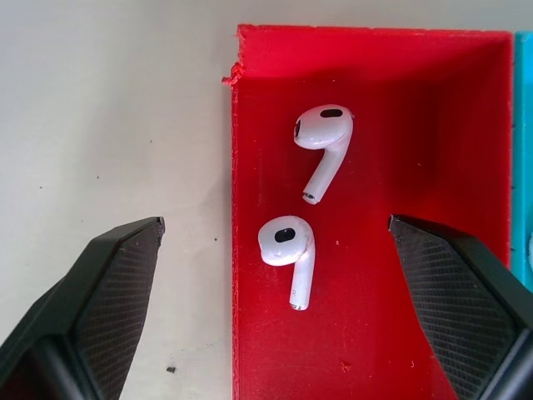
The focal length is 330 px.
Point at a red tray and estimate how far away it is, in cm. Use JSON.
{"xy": [405, 77], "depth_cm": 11.3}
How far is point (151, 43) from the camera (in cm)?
12.2
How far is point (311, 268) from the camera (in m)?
0.12
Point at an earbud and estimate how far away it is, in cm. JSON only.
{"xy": [286, 237], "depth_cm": 11.4}
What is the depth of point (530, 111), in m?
0.09
